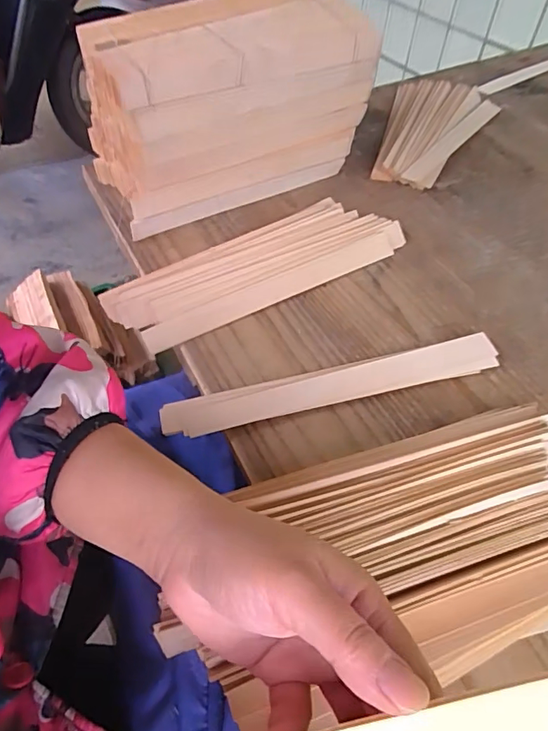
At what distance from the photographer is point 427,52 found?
116.2 centimetres

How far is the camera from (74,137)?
1.706 metres

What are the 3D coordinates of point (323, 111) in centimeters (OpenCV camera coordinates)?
(4.3, -24.7, 54.4)

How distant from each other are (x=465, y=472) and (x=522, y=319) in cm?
18.7

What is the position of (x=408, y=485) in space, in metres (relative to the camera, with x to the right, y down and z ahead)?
(0.079, 0.077, 0.301)

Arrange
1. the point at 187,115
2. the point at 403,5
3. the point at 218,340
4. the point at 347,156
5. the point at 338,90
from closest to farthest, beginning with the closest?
the point at 218,340
the point at 187,115
the point at 338,90
the point at 347,156
the point at 403,5

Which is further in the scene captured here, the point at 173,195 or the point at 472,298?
the point at 173,195

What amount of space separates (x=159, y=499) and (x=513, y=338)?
1.079ft

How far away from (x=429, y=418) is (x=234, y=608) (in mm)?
234

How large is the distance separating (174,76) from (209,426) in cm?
30.7

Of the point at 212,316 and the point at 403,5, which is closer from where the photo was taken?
the point at 212,316

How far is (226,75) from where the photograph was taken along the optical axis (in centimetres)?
46.6

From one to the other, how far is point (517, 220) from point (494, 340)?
186 millimetres

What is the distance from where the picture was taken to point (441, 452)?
32.0 cm

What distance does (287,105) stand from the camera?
515 millimetres

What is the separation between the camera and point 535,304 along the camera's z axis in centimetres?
45.4

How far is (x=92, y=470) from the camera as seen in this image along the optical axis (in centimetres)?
22.5

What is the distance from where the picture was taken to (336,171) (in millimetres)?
600

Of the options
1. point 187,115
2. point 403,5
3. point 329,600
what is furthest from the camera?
point 403,5

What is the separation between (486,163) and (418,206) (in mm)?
121

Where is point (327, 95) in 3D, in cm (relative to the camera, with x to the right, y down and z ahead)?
(4.6, -25.7, 53.5)

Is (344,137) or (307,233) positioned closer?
(307,233)

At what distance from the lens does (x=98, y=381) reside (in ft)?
0.829
